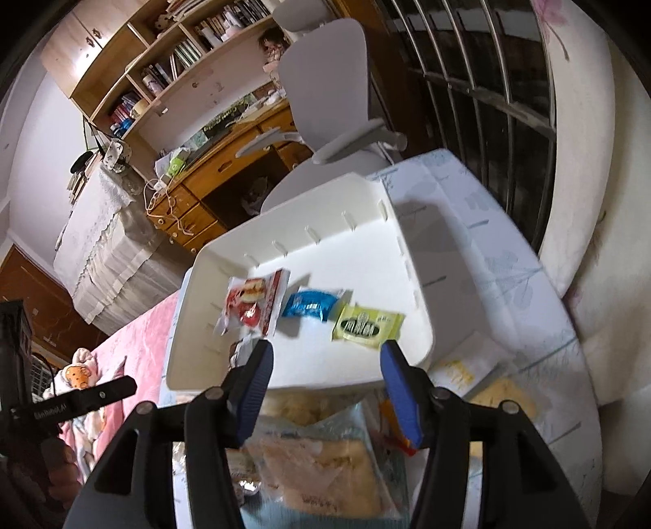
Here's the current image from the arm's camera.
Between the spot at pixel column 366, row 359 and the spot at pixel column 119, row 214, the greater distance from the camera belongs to the spot at pixel column 119, row 214.
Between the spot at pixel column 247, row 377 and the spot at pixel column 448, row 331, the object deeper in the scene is the spot at pixel column 448, row 331.
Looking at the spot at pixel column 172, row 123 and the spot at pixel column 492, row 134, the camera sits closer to the spot at pixel column 492, row 134.
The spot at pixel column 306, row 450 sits 16.4 cm from the camera.
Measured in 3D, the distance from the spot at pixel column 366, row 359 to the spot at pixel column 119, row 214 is 157.8 cm.
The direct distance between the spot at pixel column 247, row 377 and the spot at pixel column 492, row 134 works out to 63.8 cm.
